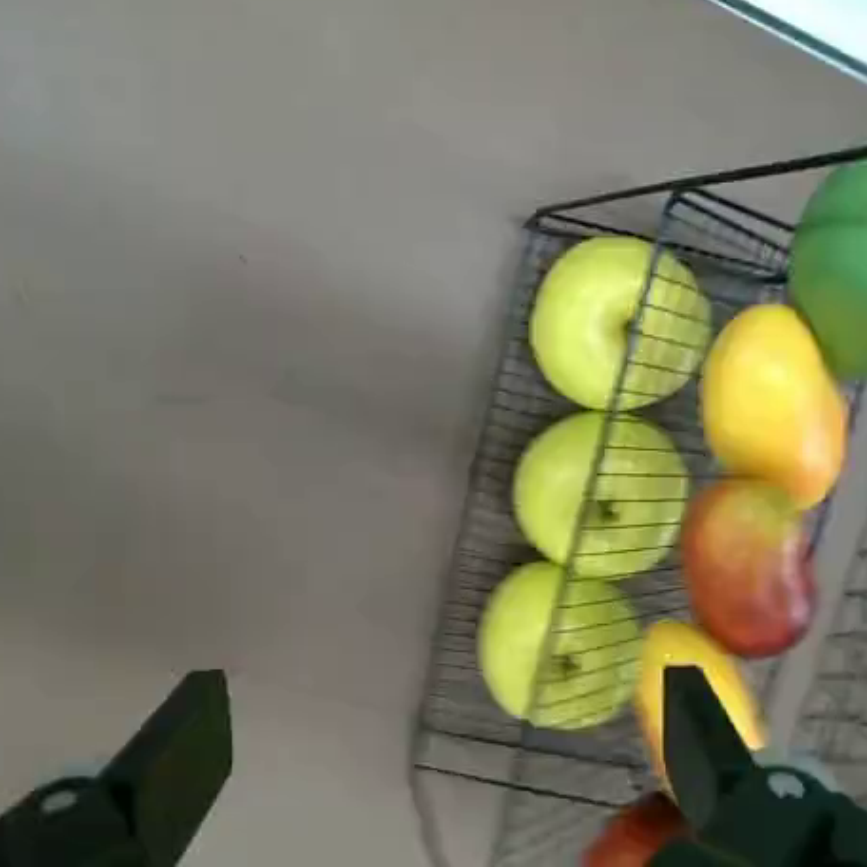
Test item: indicate whether the green apple at column 586, row 672 is located left or right of the gripper.
1: left 2: right
=> 2
In the approach direction, what's the distance between the fingertips and the green apple at column 586, row 672?
1: 307 mm 2: 206 mm
=> 1
As the gripper's camera sees it, which way, up or down, to aim at the green apple at column 586, row 672?
1: down 2: up
=> 1
